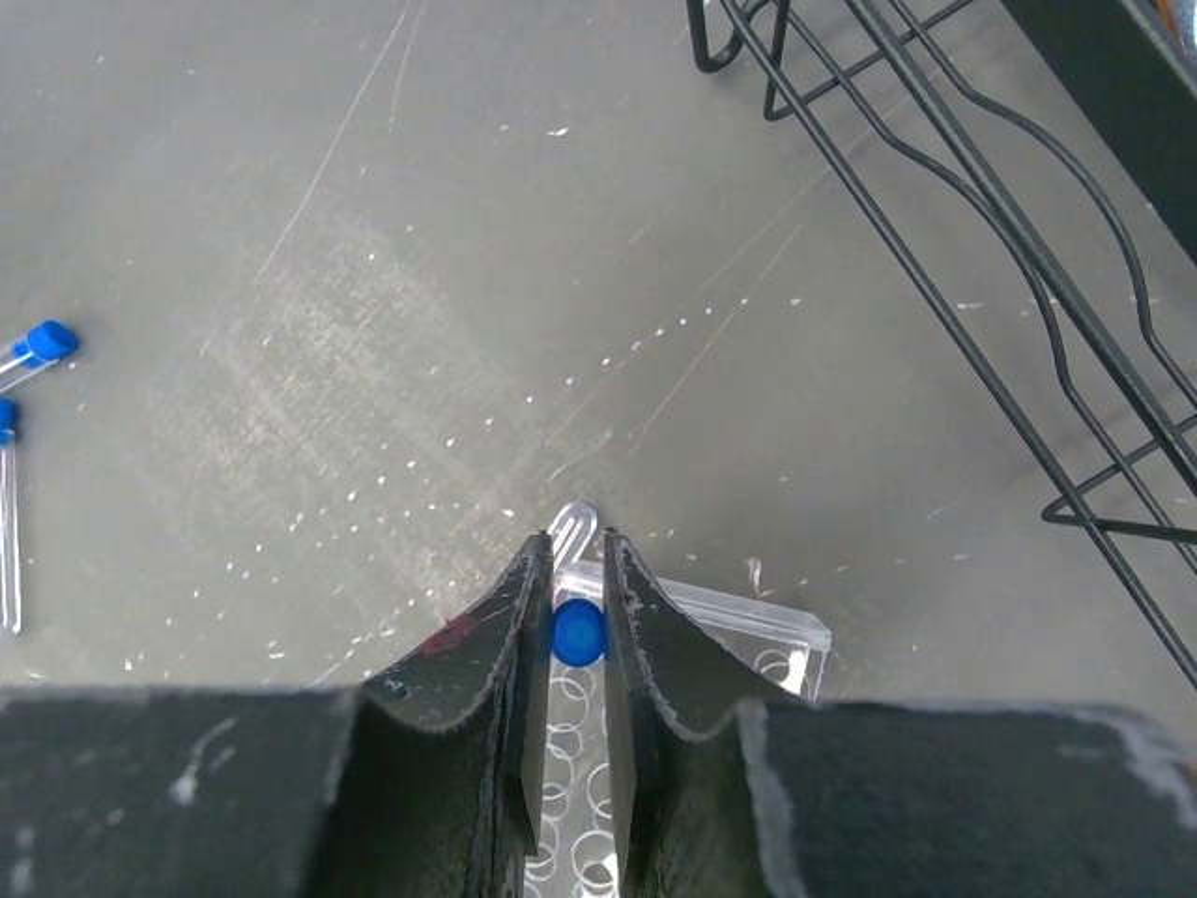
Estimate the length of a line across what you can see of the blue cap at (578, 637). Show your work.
Physical size ≈ 1.3 cm
Opposite edges: (578, 599), (578, 666)
Size in the image = 666 - 599 = 67 px
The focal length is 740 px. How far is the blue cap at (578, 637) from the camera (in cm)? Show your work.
Depth = focal length * physical size / size in the image = 740 * 1.3 / 67 = 14.4 cm
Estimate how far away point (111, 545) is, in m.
0.261
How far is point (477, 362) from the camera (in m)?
0.247
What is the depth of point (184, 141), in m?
0.268
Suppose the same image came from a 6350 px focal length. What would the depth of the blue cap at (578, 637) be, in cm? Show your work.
Depth = focal length * physical size / size in the image = 6350 * 1.3 / 67 = 123.2 cm
